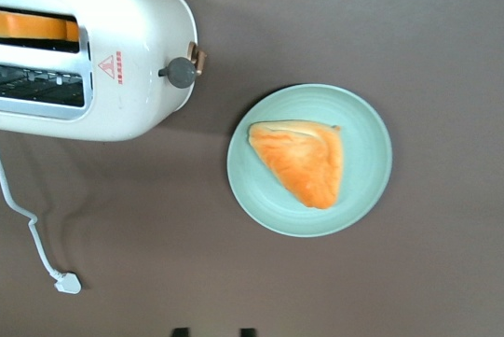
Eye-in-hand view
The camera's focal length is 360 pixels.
- I want to know how far the toaster located at (77, 65) is from the plate located at (261, 196).
- around 10.7 inches
- Does the plate stretch wider than 15 inches? Return a boolean.
- false
